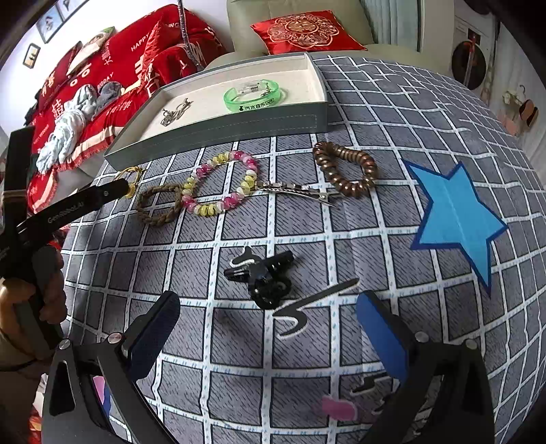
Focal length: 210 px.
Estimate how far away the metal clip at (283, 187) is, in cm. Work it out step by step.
Actual size: about 5.4 cm
Edges: (256, 182), (328, 197)
Size in the image = sqrt((328 - 256)^2 + (197 - 182)^2) = 74 px
Distance = focal length * actual size / size in the image = 210 * 5.4 / 74 = 15.3 cm
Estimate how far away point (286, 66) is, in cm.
27.5
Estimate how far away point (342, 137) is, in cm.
17.9
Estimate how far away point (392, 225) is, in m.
0.13
